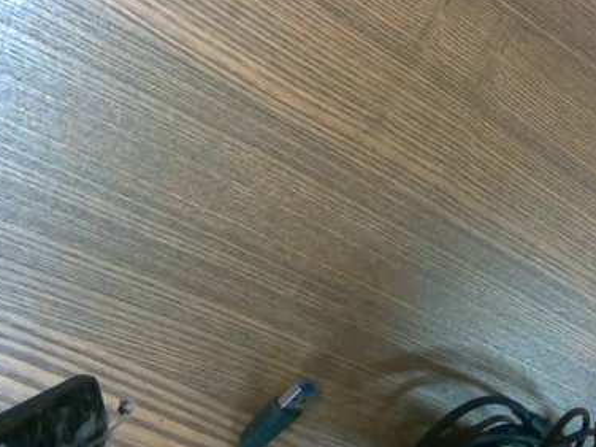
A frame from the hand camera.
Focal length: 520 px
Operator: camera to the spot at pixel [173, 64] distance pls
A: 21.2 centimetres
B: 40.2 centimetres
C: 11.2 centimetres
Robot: A
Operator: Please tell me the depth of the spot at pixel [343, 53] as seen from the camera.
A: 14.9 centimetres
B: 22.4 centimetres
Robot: B
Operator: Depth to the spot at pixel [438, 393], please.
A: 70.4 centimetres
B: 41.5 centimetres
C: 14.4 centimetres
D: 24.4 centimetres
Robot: D
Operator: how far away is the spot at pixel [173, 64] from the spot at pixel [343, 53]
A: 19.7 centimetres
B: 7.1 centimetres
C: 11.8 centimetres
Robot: B
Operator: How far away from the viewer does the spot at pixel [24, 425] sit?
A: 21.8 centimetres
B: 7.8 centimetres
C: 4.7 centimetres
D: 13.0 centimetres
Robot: B
